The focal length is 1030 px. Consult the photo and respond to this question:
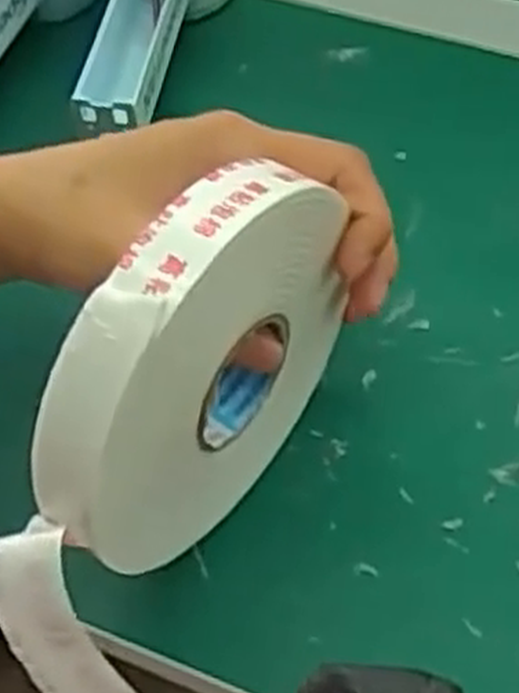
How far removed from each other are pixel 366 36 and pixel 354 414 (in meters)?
0.204

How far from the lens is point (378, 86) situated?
0.474 metres

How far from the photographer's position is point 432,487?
0.346 metres

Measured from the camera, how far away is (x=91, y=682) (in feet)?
0.901

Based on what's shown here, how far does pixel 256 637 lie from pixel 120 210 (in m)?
0.135

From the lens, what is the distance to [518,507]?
34.3 centimetres

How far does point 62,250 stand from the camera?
0.303 metres

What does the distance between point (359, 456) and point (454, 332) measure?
61mm

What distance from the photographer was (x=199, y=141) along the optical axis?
0.300 metres

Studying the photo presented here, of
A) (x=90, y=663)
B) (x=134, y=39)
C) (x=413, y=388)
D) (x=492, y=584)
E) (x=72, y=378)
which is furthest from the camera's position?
(x=134, y=39)

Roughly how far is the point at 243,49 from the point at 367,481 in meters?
0.228

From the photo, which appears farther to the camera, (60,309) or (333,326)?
(60,309)

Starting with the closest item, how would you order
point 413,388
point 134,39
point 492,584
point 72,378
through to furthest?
1. point 72,378
2. point 492,584
3. point 413,388
4. point 134,39

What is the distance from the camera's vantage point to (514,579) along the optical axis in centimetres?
32.9

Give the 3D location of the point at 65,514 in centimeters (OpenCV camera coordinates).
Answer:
(-4.7, 4.0, 26.2)

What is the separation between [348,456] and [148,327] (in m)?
0.137

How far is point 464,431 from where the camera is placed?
356 mm

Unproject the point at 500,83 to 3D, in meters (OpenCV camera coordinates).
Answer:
(0.112, -0.121, 0.463)

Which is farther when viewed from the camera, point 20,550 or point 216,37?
point 216,37

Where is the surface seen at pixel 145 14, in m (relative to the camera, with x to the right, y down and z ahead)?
(-0.052, -0.151, 0.459)

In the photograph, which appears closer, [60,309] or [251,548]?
[251,548]

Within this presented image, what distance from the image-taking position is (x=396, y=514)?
342 millimetres

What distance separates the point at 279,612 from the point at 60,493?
0.098m
